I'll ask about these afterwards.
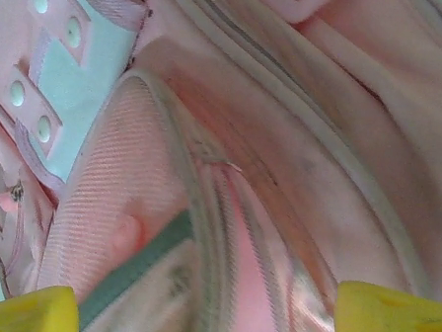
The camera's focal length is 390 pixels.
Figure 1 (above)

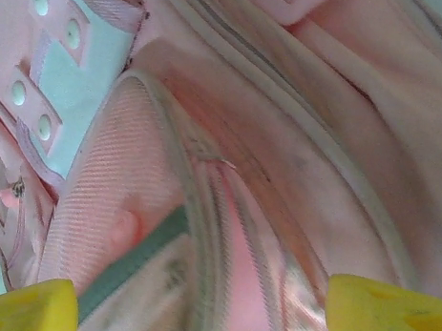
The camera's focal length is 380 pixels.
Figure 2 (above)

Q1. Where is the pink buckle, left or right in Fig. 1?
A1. Left

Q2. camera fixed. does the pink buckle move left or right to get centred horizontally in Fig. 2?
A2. Right

